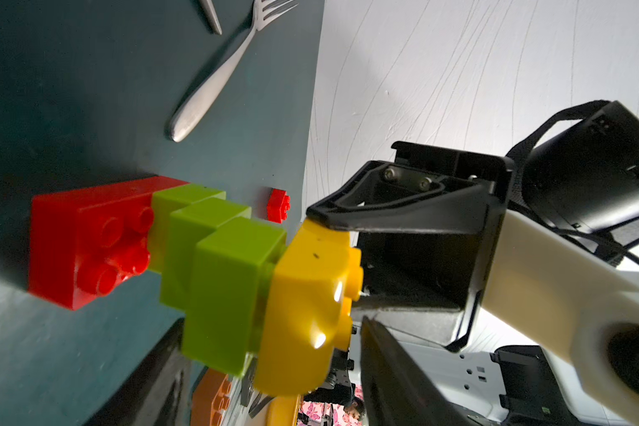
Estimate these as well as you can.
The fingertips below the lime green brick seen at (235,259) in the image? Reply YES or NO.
YES.
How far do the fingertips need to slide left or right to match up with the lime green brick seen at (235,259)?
1.2cm left.
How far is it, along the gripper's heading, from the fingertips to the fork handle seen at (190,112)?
~9.6cm.
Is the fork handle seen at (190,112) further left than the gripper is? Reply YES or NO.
YES.
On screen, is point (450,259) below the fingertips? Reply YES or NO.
NO.
